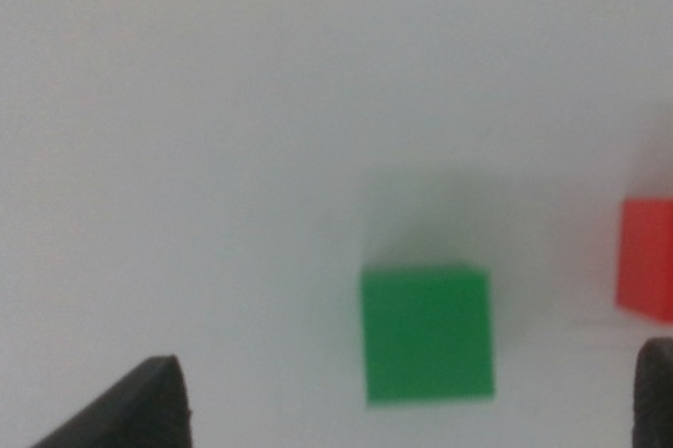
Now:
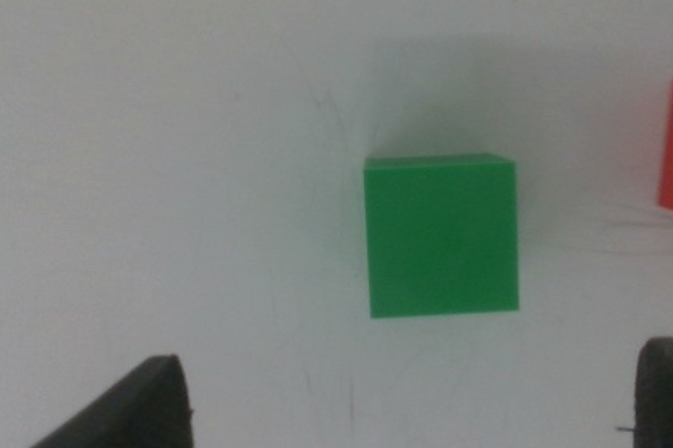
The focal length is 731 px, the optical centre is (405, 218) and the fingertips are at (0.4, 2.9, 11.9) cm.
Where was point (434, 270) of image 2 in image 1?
[422, 363]
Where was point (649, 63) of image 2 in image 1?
[601, 188]
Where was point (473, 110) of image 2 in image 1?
[452, 227]
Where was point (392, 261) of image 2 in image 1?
[385, 355]
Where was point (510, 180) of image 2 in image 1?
[486, 285]
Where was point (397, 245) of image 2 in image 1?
[389, 341]
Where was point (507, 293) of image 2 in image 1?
[485, 382]
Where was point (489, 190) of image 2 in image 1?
[468, 293]
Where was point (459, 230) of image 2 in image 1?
[443, 329]
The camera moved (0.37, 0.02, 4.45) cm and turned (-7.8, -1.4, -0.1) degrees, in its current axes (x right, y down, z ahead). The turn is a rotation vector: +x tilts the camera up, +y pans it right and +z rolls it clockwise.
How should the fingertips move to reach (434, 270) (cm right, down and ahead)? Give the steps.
Same point in image 1: (422, 363)
Lens distortion: small
Corrected for the turn = (422, 363) rotated by (7.8, 1.4, 0.1) degrees = (439, 262)
Shift in y = 262 - 270 = -8 px, too small to triangulate
Estimated depth ≈ 23.3 cm
Right of the camera = (x - centre x) · depth / focal length = (434 - 405) · 23.3 / 731 = 0.9 cm
Down from the camera = (y - centre y) · depth / focal length = (270 - 218) · 23.3 / 731 = 1.7 cm
Offset = (right, down, depth) - fingertips = (0.9, 1.7, 23.3) - (0.4, 2.9, 11.9) = (0.5, -1.2, 11.4) cm
Between the fingers? no
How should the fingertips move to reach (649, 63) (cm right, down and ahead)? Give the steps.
Same point in image 1: (601, 188)
Lens distortion: small
Corrected for the turn = (601, 188) rotated by (7.8, 1.4, 0.1) degrees = (624, 87)
Shift in x = 624 - 649 = -25 px
Pixels from centre = 624 - 405 = 219 px
Depth = (focal length · move right - pixels from centre · move ahead) / shift = (731 · 0.37 - 219 · 4.45) / (-25) = (270.47 - 974.55) / (-25) = -704.08 / (-25) = 28.2 cm
Right of the camera = (x - centre x) · depth / focal length = (649 - 405) · 28.2 / 731 = 9.4 cm
Down from the camera = (y - centre y) · depth / focal length = (63 - 218) · 28.2 / 731 = -6.0 cm
Offset = (right, down, depth) - fingertips = (9.4, -6.0, 28.2) - (0.4, 2.9, 11.9) = (9.0, -8.9, 16.3) cm
Between the fingers? no
